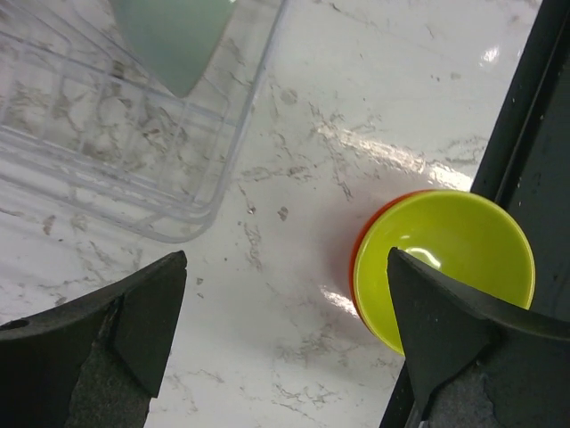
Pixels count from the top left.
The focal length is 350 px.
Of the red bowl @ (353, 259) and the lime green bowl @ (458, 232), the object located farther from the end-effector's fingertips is the lime green bowl.
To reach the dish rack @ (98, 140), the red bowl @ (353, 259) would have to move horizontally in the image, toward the left.
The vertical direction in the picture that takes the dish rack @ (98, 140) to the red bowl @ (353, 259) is down.
